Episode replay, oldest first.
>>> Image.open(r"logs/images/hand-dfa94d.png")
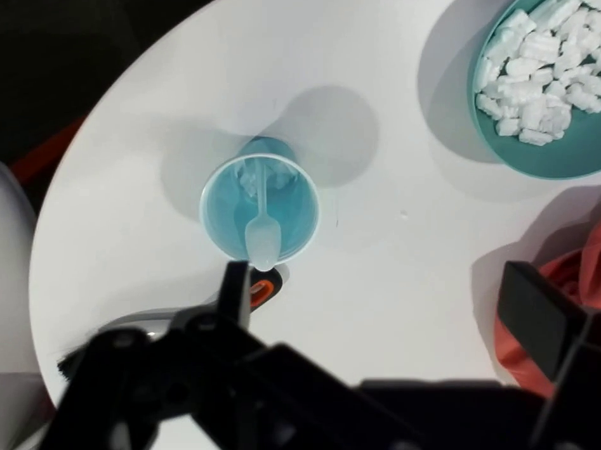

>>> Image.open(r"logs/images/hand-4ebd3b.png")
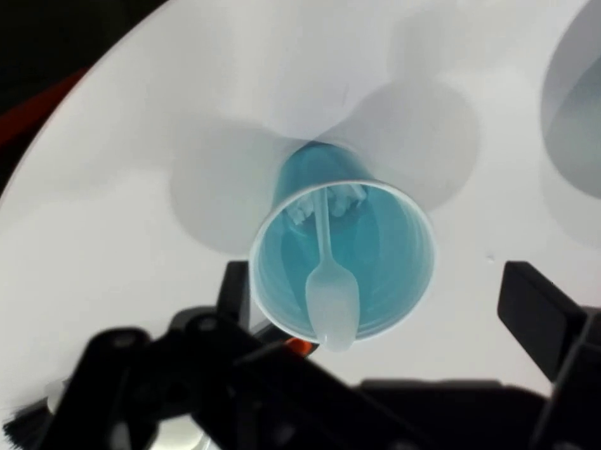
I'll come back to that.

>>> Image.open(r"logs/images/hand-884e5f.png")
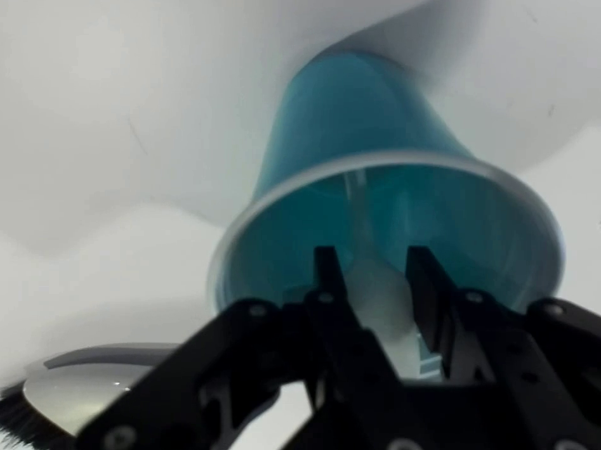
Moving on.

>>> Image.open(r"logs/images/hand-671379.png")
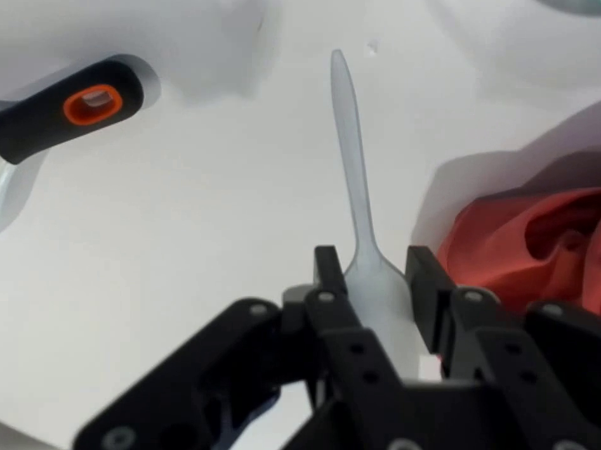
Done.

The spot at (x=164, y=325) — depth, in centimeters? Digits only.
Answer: 45.5
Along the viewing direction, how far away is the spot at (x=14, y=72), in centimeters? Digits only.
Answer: 30.5
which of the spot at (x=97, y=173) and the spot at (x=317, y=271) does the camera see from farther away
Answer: spot at (x=97, y=173)
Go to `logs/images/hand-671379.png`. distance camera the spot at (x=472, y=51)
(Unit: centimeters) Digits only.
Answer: 29.9
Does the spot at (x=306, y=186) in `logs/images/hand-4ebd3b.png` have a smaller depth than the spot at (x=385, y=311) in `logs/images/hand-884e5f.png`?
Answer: No
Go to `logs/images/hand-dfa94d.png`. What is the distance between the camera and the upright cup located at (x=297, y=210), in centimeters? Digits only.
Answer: 43.1
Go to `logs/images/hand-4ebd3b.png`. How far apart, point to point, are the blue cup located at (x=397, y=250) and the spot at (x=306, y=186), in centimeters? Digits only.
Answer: 7.4
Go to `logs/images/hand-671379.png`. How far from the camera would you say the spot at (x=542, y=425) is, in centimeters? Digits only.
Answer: 7.5
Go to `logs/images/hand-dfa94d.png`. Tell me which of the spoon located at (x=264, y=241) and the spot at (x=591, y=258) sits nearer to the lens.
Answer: spoon located at (x=264, y=241)
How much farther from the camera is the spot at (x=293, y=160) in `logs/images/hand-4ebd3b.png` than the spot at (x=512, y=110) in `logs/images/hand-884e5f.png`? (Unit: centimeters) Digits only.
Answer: 9.9
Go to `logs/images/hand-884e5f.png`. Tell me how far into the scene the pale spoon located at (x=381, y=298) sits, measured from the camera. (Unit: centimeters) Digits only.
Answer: 16.0
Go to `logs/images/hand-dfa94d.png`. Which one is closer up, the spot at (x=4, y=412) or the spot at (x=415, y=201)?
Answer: spot at (x=415, y=201)
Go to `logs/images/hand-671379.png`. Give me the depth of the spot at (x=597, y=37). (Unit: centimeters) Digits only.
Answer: 29.3
